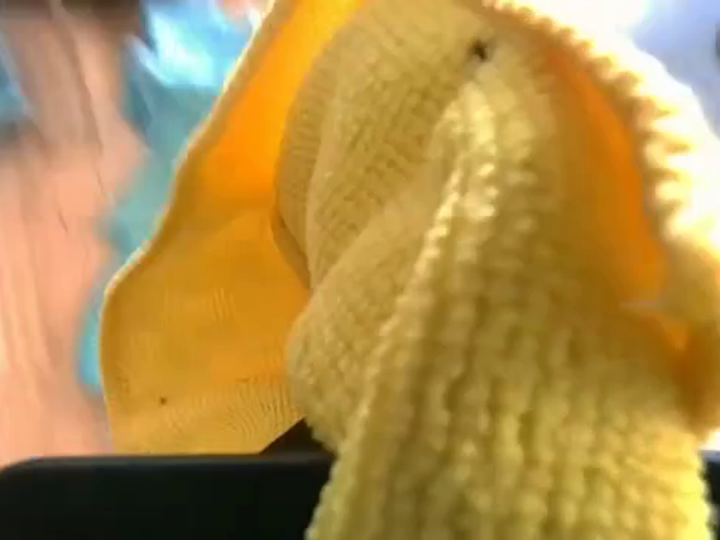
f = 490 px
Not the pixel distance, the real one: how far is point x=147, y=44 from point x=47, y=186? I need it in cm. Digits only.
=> 15.9
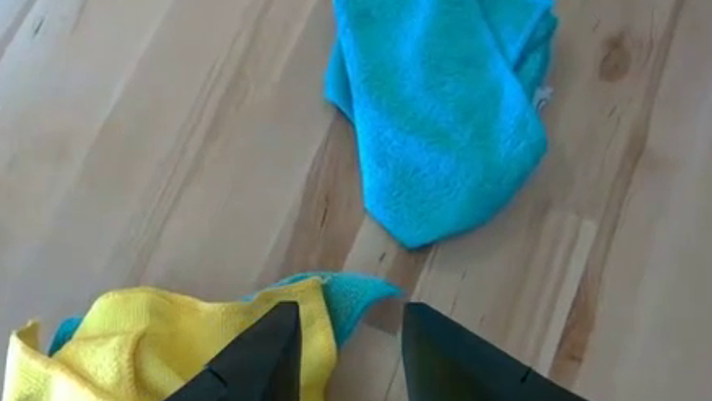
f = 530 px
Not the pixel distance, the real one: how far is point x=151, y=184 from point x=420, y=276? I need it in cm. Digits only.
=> 17.6
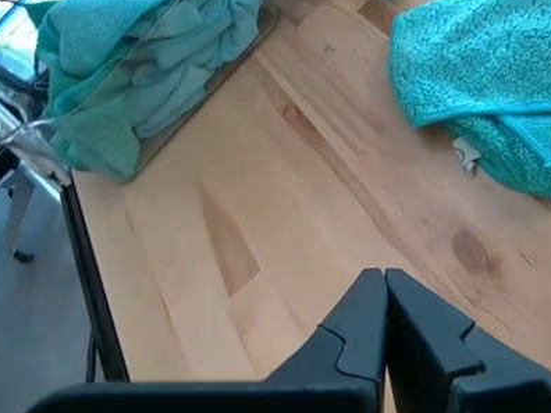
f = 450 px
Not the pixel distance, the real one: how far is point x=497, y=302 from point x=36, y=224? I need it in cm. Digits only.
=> 226.8
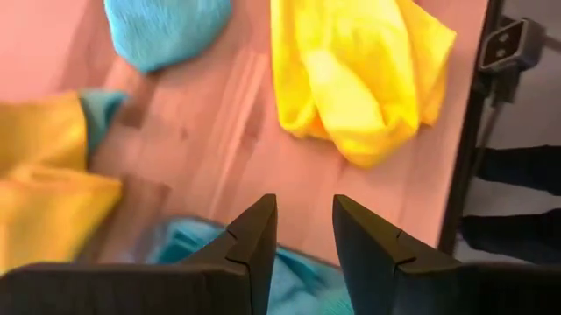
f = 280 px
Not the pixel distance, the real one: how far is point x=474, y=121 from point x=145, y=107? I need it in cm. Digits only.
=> 35.0
